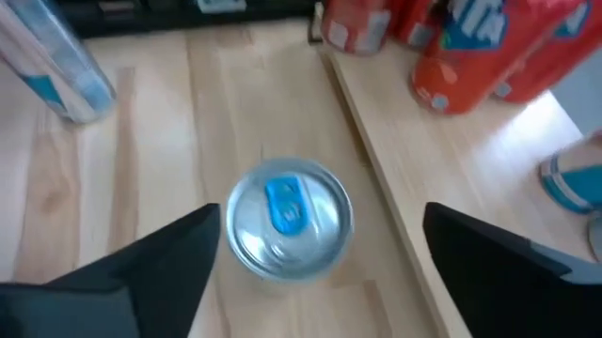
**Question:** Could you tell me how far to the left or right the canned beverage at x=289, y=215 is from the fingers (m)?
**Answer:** Around 0.014 metres left.

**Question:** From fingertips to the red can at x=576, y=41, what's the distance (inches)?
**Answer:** That's about 9.0 inches.

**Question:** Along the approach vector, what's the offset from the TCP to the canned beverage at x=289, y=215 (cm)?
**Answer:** Around 1.2 centimetres forward.

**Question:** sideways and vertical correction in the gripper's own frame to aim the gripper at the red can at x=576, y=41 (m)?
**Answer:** The gripper should go 0.179 metres right and 0.063 metres up.

